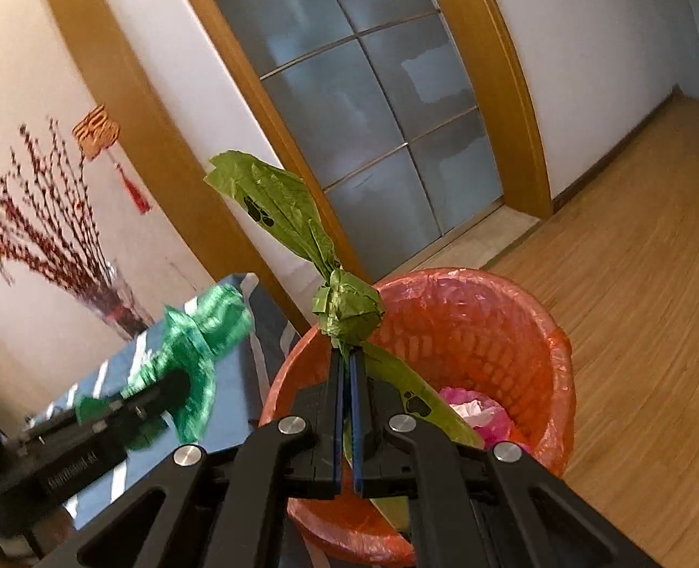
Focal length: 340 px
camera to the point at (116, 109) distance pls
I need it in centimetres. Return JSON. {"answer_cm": 64.8}
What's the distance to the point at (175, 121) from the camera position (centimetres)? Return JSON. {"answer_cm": 74.6}
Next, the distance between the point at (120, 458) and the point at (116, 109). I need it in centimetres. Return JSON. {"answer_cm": 92.5}
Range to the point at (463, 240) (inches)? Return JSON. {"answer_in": 63.4}
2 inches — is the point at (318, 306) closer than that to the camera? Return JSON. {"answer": false}
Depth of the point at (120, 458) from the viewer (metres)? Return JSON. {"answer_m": 0.106}
